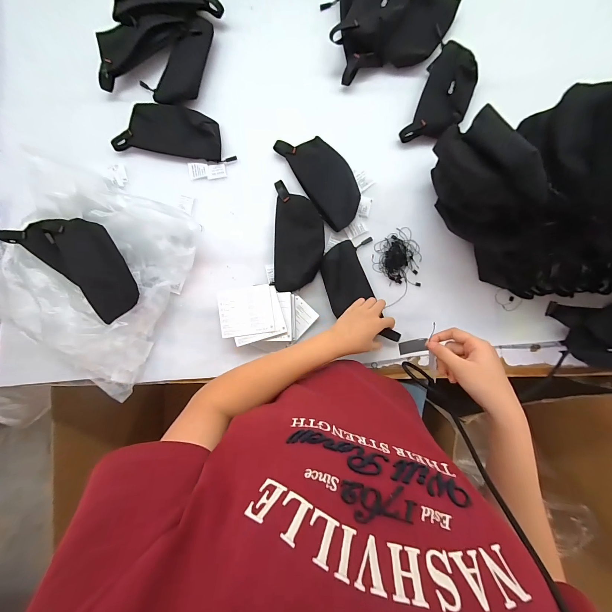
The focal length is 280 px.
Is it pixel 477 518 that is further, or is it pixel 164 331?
pixel 164 331

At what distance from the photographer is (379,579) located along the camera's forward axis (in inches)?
6.75

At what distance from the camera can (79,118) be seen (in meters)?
0.575

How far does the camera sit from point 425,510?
206 mm

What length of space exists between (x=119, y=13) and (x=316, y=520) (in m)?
0.938

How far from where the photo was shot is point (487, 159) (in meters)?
0.397

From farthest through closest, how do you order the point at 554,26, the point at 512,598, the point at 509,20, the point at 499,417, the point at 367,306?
the point at 509,20, the point at 554,26, the point at 367,306, the point at 499,417, the point at 512,598

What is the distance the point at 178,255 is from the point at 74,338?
0.236 meters

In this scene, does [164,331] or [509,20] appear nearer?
[164,331]

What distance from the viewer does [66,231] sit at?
51.2cm

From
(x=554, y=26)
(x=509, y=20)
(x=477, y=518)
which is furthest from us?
(x=509, y=20)

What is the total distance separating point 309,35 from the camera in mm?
594

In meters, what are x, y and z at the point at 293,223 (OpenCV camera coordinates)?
(-0.024, -0.165, 0.560)

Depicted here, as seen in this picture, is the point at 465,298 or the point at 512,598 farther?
the point at 465,298

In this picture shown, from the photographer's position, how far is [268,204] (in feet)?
1.874

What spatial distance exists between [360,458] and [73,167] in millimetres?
703

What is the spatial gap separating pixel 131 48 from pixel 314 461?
84.0 centimetres

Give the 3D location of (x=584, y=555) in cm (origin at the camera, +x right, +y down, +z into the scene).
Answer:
(88.5, 79.3, 89.1)

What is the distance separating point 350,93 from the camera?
0.592 metres

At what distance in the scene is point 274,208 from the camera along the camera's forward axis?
57.0 centimetres

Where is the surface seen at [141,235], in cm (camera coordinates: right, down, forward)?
(-32.8, -14.1, 55.9)

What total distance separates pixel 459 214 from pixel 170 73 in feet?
2.180

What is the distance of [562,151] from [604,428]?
91.3 cm
